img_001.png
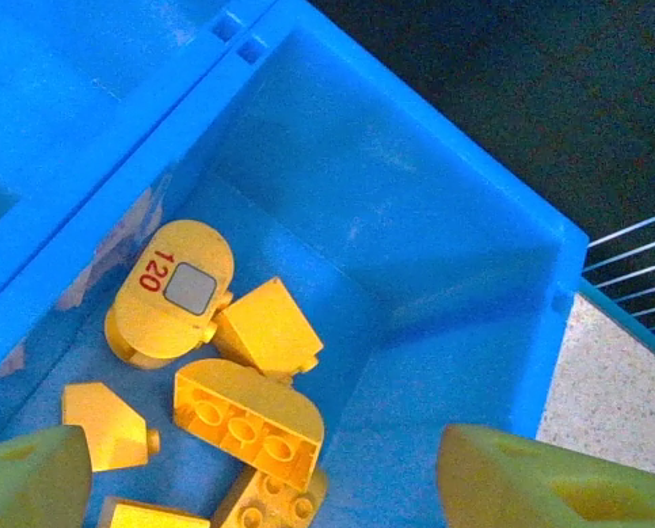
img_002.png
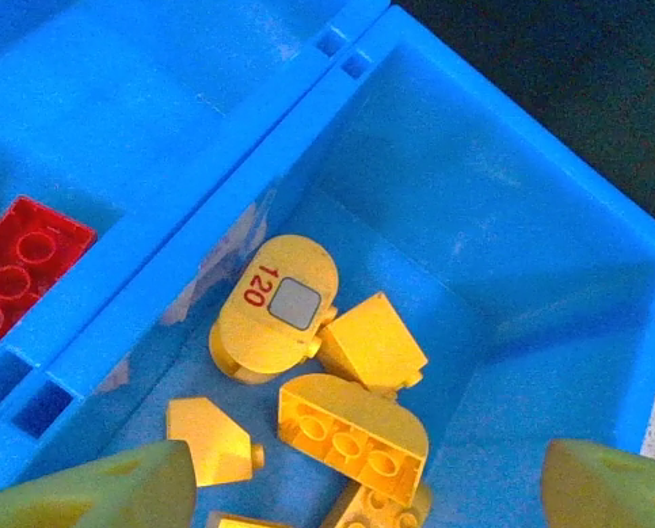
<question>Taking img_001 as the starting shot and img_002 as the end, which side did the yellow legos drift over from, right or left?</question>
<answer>left</answer>
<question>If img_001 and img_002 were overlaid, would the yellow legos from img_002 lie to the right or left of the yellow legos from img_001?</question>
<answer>right</answer>
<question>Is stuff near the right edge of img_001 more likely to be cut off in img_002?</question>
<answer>yes</answer>
